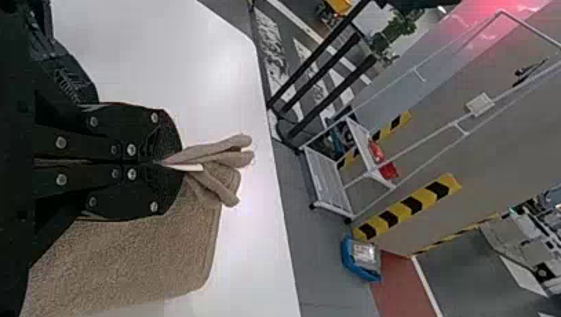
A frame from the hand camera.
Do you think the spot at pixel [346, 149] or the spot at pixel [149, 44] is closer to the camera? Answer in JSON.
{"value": "spot at pixel [149, 44]"}
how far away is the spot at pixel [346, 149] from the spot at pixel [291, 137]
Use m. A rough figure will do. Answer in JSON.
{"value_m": 0.6}
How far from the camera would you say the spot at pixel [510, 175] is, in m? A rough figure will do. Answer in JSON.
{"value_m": 1.8}
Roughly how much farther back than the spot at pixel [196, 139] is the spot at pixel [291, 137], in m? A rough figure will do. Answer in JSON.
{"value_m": 1.9}
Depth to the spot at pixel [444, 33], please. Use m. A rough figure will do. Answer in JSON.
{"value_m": 2.2}
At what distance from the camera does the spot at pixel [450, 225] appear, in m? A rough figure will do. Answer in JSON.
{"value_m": 2.2}
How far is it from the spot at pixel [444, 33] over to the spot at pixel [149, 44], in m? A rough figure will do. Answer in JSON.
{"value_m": 2.4}
